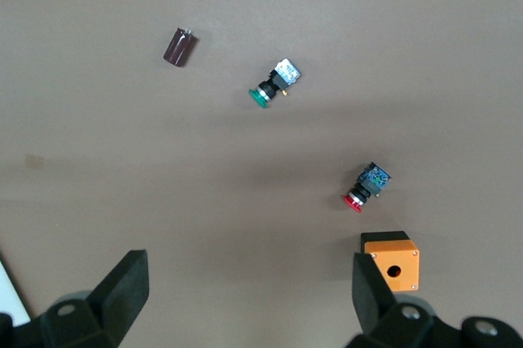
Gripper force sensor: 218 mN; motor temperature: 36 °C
For the small dark cylinder at (178, 47), is its width over 3 inches? Return a boolean. -> false
how far apart the orange box at (394, 262) and the red-capped button at (365, 187) -> 4.9 inches
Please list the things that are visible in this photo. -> The photo shows a dark cylindrical object, two push-button-like components, an orange and black box, part of a white object, and black gripper fingers on a plain surface.
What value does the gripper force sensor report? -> 218 mN
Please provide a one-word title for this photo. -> Components
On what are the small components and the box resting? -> They are resting on a plain, greyish-beige surface.
